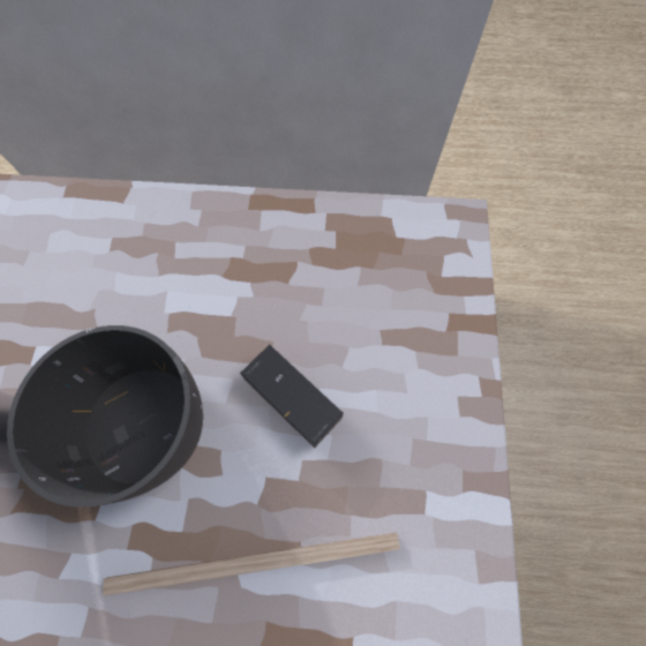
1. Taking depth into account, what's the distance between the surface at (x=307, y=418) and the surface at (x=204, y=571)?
147 mm
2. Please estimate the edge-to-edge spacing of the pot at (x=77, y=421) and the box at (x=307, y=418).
38 mm
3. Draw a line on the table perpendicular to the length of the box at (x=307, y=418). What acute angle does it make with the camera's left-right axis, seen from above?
46°
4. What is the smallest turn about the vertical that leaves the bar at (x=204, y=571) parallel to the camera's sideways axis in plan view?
8°
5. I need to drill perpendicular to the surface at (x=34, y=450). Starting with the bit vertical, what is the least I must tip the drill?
86°
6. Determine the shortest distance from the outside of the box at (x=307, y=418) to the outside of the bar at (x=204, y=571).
77 mm
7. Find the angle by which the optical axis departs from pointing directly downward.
21°
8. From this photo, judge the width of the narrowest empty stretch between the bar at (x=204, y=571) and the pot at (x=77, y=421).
62 mm
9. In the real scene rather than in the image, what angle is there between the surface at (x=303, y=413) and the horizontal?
0°
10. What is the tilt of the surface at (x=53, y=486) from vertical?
3°
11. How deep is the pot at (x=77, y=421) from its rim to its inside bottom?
81 mm
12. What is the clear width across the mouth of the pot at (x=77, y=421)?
126 mm
